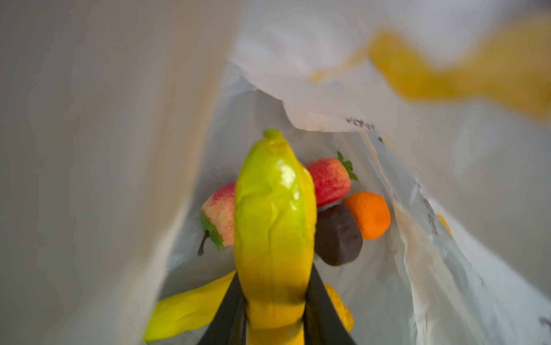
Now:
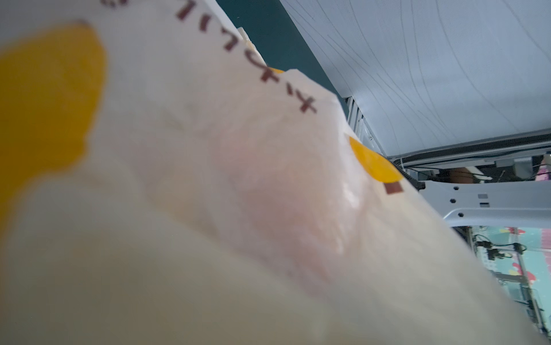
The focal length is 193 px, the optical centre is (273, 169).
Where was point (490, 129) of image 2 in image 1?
out of view
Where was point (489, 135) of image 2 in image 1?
out of view
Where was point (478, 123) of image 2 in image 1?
out of view
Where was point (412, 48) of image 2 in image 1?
out of view
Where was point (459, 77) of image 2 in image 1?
out of view
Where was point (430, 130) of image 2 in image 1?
out of view
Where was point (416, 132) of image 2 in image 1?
out of view
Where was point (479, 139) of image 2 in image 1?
out of view
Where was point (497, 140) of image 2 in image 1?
out of view
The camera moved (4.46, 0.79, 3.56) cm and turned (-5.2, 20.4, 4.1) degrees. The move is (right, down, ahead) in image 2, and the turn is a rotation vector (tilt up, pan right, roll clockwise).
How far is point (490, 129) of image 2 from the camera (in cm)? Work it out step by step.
Same point in image 1: out of view, so can't triangulate
Depth ≈ 47.9 cm
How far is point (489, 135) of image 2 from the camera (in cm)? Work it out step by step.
Same point in image 1: out of view, so can't triangulate
Depth ≈ 49.4 cm
